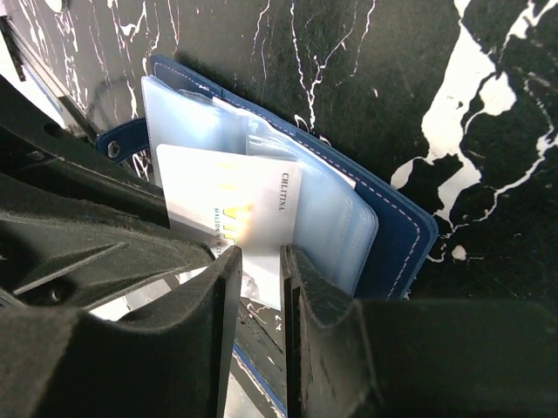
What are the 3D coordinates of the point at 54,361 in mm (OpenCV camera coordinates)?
(-20, 13, 30)

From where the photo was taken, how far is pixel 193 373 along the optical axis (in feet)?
0.197

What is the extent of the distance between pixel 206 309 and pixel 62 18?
1.049 ft

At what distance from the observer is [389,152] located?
10.1 centimetres

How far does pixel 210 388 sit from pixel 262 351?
183 millimetres

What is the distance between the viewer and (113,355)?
0.037 m

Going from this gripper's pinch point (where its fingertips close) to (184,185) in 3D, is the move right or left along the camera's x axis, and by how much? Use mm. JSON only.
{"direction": "left", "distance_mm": 29}

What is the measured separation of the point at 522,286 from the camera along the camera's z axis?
87 millimetres

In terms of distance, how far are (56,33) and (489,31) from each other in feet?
1.218

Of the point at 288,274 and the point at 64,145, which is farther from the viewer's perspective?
the point at 64,145

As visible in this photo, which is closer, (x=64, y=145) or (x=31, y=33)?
(x=64, y=145)

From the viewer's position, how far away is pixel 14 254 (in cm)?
13.5

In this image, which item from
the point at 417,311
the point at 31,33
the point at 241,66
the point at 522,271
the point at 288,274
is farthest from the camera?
the point at 31,33

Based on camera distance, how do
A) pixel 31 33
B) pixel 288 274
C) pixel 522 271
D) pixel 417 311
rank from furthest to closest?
1. pixel 31 33
2. pixel 288 274
3. pixel 522 271
4. pixel 417 311

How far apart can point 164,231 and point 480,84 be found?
11.6cm

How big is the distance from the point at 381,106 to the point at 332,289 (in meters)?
0.053

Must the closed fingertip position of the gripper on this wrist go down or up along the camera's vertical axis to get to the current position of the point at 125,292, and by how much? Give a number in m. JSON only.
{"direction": "down", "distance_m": 0.019}

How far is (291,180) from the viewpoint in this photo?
0.409 feet

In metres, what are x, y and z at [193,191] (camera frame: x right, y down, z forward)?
(-0.034, -0.008, 0.134)

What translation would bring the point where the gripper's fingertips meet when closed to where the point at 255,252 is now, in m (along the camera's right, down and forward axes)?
(-0.003, 0.001, 0.001)

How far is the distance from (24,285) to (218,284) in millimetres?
93

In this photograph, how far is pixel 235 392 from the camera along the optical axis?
0.341 metres

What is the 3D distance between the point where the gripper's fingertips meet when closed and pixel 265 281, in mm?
20

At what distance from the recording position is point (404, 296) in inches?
4.37

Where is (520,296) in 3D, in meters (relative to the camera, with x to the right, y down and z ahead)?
(0.063, 0.022, 0.088)

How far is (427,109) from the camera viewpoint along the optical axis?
0.087 meters

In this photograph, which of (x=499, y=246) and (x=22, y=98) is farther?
(x=22, y=98)
